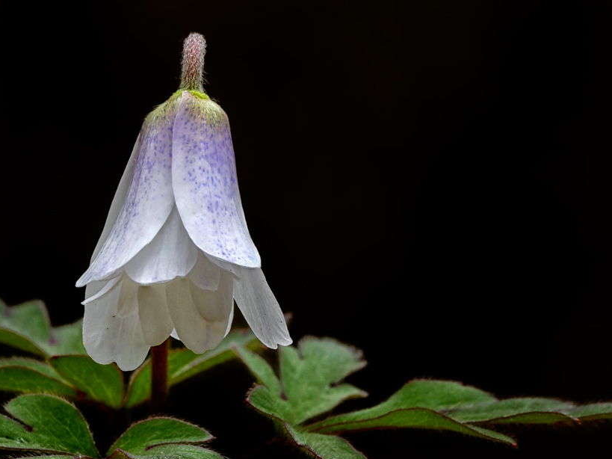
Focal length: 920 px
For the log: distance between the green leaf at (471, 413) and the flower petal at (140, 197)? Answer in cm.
3.9
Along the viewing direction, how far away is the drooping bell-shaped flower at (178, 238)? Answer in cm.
8.0
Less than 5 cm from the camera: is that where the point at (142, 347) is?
No
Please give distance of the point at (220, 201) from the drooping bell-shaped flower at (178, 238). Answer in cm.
0.5
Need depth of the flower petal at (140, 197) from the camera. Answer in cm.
8.2
